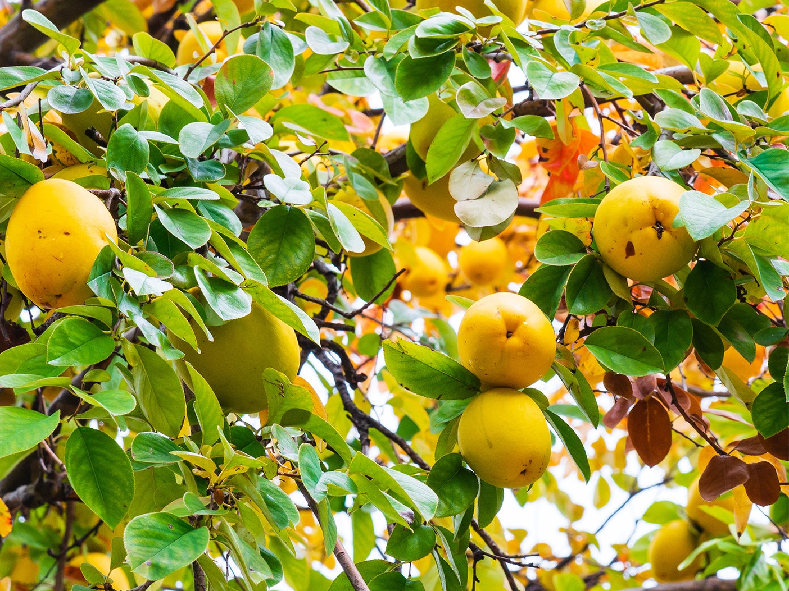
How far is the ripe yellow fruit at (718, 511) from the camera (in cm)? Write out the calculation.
Opposite edges: (687, 502), (748, 519)
Actual size ~ 5.7 cm
Size in pixels = sqrt((748 - 687)**2 + (519 - 502)**2) = 63 px
Focal length ~ 4980 px
Depth = focal length * actual size / size in pixels = 4980 * 5.7 / 63 = 450.6 cm
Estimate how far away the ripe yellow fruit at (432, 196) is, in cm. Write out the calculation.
Opposite edges: (404, 179), (461, 222)
Actual size ~ 5.5 cm
Size in pixels = sqrt((461 - 404)**2 + (222 - 179)**2) = 71 px
Depth = focal length * actual size / size in pixels = 4980 * 5.5 / 71 = 385.8 cm
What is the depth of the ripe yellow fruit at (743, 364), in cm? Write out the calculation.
Opposite edges: (722, 363), (763, 363)
Actual size ~ 3.0 cm
Size in pixels = 763 - 722 = 41 px
Depth = focal length * actual size / size in pixels = 4980 * 3.0 / 41 = 364.4 cm
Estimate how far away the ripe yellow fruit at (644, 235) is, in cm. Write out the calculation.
Opposite edges: (644, 176), (644, 281)
Actual size ~ 7.4 cm
Size in pixels = 281 - 176 = 105 px
Depth = focal length * actual size / size in pixels = 4980 * 7.4 / 105 = 351.0 cm
